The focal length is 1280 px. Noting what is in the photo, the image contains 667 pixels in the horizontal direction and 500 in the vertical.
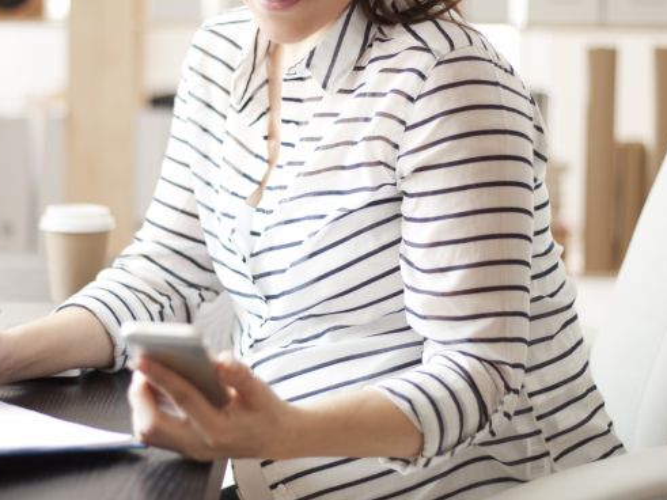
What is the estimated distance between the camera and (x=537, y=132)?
112cm

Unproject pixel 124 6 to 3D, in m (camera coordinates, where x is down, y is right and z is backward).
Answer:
(-0.52, -0.45, -2.71)

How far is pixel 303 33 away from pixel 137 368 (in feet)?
1.38

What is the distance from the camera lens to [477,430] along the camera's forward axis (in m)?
0.99

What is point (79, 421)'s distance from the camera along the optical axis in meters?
1.02

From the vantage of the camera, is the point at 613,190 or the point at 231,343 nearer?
the point at 231,343

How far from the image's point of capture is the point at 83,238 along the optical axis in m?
1.52

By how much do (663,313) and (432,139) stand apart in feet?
1.50

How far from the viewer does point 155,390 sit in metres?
0.87

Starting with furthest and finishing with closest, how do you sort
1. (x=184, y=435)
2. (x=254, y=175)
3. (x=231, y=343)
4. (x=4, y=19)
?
(x=4, y=19) → (x=231, y=343) → (x=254, y=175) → (x=184, y=435)

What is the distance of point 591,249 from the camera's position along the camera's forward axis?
305 cm

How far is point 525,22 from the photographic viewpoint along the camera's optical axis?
114 inches

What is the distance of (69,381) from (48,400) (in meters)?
0.07

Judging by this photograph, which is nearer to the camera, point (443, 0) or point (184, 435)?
point (184, 435)

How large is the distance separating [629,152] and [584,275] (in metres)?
0.30

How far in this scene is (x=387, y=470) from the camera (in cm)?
107

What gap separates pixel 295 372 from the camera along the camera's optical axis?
1.10 m

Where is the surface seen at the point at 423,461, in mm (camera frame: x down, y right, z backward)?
(158, 67, -978)

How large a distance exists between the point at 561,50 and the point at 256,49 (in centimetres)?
316

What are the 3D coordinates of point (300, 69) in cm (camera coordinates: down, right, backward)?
(-16, -3, -117)

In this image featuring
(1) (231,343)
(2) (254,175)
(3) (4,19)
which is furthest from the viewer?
(3) (4,19)

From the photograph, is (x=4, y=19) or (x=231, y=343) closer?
(x=231, y=343)

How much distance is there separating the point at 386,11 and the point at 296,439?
0.43 metres
